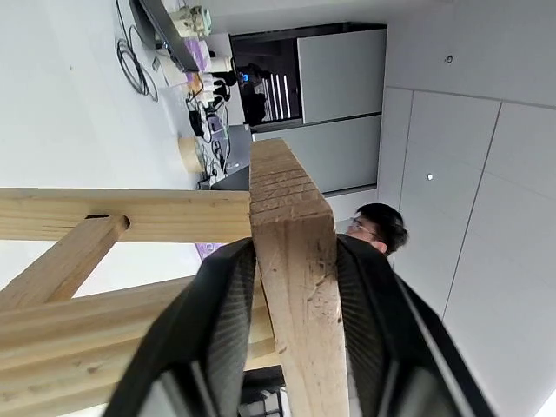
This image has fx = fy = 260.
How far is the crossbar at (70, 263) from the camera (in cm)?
12.5
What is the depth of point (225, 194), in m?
0.164
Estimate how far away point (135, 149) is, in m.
0.486
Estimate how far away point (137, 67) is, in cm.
56.3
